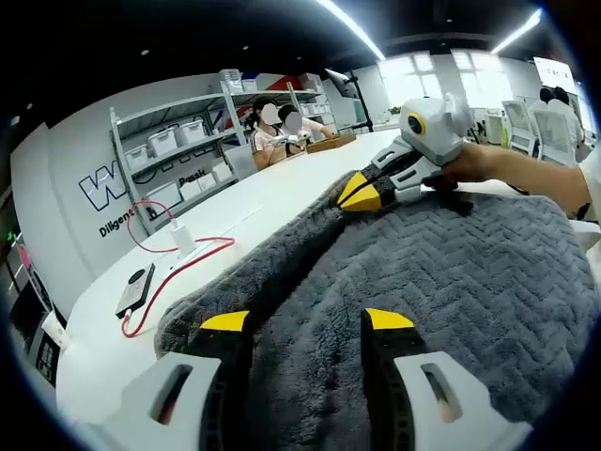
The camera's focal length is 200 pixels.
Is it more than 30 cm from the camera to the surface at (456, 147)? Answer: no
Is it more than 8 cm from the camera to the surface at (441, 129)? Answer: yes
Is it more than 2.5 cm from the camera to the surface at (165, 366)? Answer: yes
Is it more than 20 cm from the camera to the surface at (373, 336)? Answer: no
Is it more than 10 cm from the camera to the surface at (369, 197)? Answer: yes
